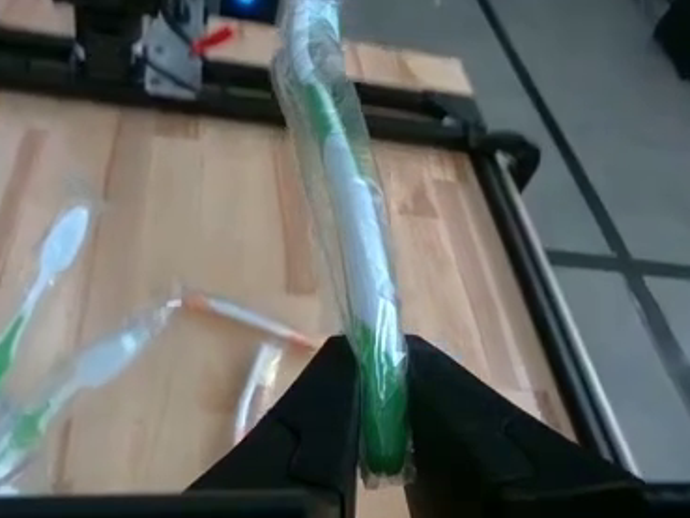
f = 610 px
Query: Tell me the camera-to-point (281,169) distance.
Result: 55 cm
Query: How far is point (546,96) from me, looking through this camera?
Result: 258 cm
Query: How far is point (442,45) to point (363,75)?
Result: 211 cm
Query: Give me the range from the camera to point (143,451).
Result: 36 cm
